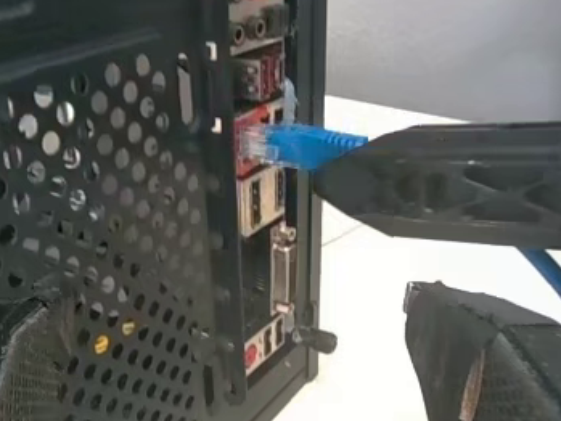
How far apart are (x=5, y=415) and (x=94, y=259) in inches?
3.68

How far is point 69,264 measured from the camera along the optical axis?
15.0cm

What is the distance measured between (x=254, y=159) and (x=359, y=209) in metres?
0.045

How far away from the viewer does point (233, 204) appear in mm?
205

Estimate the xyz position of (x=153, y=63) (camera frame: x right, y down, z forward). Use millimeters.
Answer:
(-33, -38, 165)

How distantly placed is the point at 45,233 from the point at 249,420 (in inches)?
5.51

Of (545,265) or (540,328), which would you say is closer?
(540,328)

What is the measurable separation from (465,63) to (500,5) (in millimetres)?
63

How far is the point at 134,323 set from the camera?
176 mm

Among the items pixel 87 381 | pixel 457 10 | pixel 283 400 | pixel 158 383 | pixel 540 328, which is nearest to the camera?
pixel 540 328

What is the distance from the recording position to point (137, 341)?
0.586 ft

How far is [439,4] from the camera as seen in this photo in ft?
2.157

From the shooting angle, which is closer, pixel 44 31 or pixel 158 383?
pixel 44 31

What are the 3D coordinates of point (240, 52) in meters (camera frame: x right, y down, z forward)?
(-0.013, -0.049, 0.200)

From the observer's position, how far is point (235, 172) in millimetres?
202

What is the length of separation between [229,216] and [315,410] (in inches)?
4.44

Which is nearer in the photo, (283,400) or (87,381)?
(87,381)

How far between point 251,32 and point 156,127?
0.050m

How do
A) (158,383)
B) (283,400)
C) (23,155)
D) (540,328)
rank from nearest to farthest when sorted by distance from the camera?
1. (540,328)
2. (23,155)
3. (158,383)
4. (283,400)

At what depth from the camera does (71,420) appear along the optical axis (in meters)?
0.161

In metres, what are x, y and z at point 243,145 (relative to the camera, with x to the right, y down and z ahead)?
(-0.012, -0.021, 0.207)

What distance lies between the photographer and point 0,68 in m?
0.126

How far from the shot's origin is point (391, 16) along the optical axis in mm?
682
